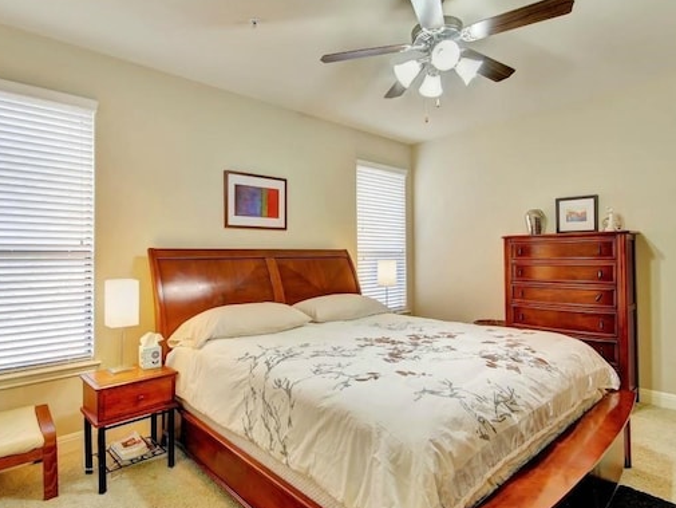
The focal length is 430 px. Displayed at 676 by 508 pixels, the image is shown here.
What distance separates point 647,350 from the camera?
12.7 feet

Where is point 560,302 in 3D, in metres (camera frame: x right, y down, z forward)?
(2.01, 0.43, 3.96)

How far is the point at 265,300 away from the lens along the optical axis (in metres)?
3.72

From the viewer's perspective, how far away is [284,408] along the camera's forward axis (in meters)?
1.92

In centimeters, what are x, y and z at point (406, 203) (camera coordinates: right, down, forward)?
(88, -67, 558)

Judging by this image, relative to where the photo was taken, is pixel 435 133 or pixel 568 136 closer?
pixel 568 136

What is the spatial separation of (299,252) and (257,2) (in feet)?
7.45

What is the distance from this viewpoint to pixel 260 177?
396cm

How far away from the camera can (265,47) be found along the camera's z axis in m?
2.98

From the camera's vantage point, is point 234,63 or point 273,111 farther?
point 273,111

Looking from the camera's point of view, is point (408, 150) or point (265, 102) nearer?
point (265, 102)

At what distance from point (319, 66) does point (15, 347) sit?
2855mm

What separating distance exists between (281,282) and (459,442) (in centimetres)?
258

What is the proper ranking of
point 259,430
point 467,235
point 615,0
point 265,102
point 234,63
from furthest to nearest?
1. point 467,235
2. point 265,102
3. point 234,63
4. point 615,0
5. point 259,430

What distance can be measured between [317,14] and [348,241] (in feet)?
8.64

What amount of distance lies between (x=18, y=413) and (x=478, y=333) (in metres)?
2.99

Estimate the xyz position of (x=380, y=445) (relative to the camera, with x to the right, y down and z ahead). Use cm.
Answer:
(15, 66, 150)

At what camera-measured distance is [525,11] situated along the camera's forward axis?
195cm

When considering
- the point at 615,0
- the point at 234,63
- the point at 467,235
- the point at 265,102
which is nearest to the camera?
the point at 615,0

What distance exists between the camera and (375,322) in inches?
141

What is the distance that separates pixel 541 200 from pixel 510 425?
330 cm

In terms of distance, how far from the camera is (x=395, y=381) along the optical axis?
190cm

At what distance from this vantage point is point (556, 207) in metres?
4.35
